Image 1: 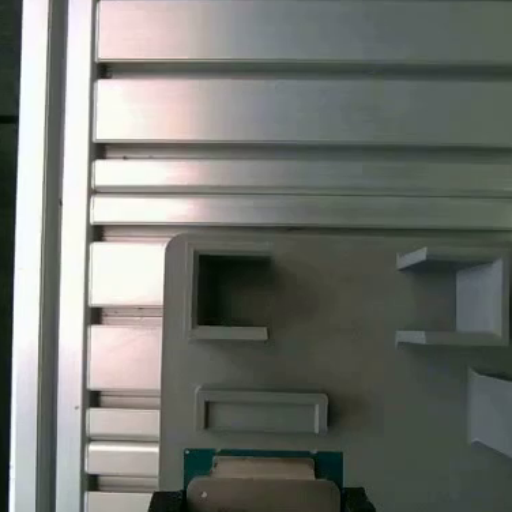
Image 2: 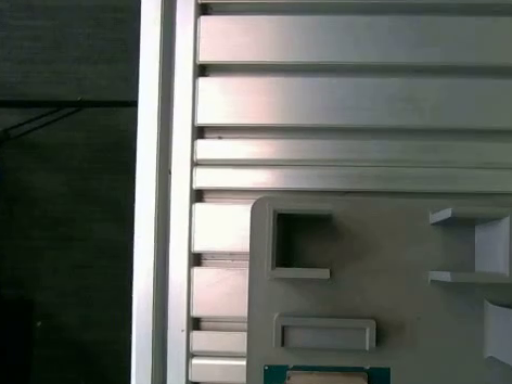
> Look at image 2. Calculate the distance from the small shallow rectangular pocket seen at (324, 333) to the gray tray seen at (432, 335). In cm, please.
6.5 cm.
